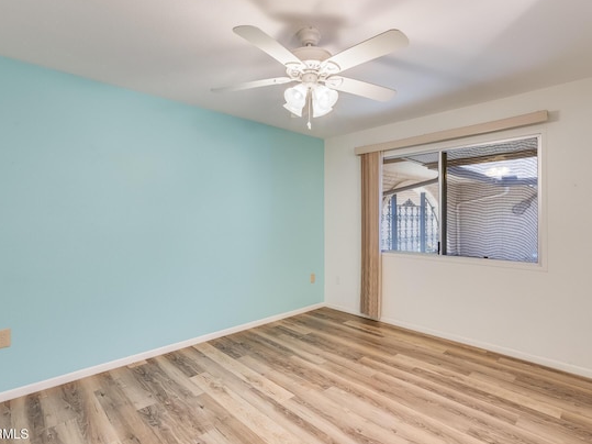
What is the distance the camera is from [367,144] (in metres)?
3.81

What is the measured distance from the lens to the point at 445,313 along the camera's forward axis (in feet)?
10.5

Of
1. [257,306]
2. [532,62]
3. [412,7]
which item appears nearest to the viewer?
[412,7]

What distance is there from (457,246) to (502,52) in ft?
5.85

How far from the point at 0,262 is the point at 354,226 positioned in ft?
10.7

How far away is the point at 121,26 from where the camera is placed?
1.81 meters

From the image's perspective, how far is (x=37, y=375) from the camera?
7.52 ft

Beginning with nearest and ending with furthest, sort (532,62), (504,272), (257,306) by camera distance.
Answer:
1. (532,62)
2. (504,272)
3. (257,306)

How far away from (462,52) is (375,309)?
2.69 meters

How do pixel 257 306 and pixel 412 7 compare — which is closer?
pixel 412 7

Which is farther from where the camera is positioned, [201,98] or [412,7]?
[201,98]

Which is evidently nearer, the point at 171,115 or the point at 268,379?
the point at 268,379

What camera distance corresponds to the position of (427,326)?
3.33 m

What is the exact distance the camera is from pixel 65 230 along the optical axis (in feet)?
7.87

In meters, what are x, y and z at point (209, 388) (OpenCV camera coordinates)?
(-0.62, 1.19, 2.31)

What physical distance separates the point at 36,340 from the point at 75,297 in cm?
34

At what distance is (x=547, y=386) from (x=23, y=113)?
416 centimetres

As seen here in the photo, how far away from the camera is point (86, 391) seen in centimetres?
228

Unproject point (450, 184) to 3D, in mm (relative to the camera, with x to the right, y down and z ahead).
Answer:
(1569, -384, 3210)

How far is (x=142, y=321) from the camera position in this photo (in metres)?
2.79

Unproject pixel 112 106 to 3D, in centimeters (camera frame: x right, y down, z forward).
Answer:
(-147, -93, 260)

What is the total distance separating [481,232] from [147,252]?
305cm

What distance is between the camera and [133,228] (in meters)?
2.73
